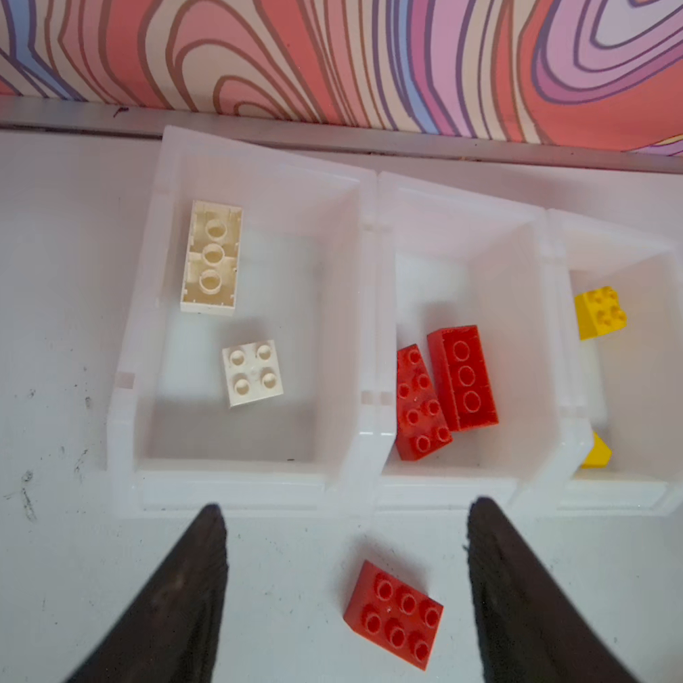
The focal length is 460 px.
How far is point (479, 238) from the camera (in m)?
0.32
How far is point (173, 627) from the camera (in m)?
0.07
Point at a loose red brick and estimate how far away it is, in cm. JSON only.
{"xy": [394, 614], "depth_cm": 25.7}
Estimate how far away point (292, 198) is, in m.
0.28
